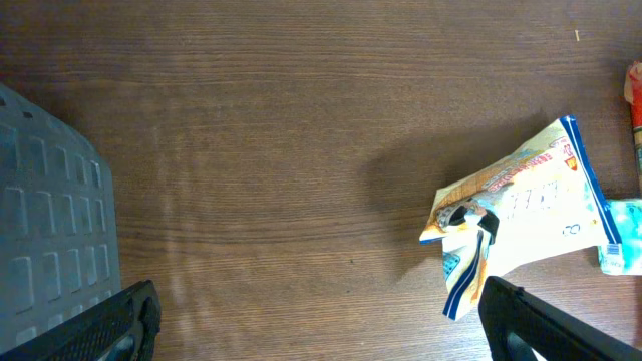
Query: tcp to the snack bag near (523, 214) along the approach axis, how far
Result: about 18.5 centimetres
Query: If the gripper were to line up with the snack bag near (523, 214), would it shift left or right?
Result: right
Query: How far into the scene is the grey bin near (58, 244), counting from the camera?
Result: about 21.3 centimetres
